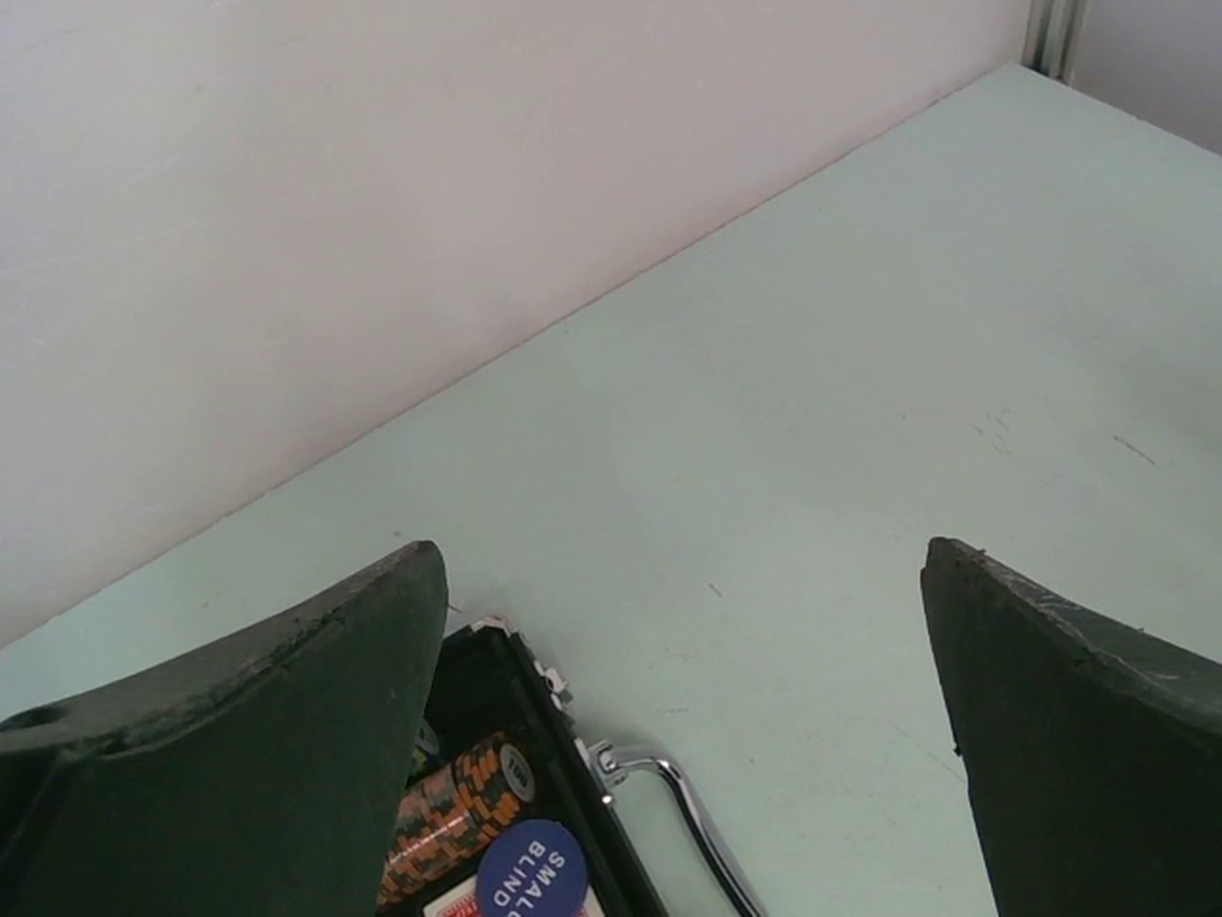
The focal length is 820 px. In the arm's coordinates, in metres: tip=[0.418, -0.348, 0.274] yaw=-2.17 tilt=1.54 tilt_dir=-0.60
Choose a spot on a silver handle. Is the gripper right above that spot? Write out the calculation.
Silver handle: at (617, 763)
Spot straight below the gripper: (777, 870)
Error right in the image ≈ -0.068 m
Error up in the image ≈ 0.042 m
Image right, in the arm's axes = (cos(yaw), sin(yaw)) = (cos(-2.17), sin(-2.17)) = (-0.564, -0.826)
Image up, in the arm's axes = (-sin(yaw), cos(yaw)) = (0.826, -0.564)
Move = error right × image right + error up × image up = -0.068 × (-0.564, -0.826) + 0.042 × (0.826, -0.564) = (0.073, 0.032) m
Target = tip + move = (0.418, -0.348) + (0.073, 0.032) = (0.491, -0.316) m
Length of the move = √(0.073² + 0.032²) = 0.080 m
Lined up (within 0.02 m)? 0.080 ≥ 0.02, so no
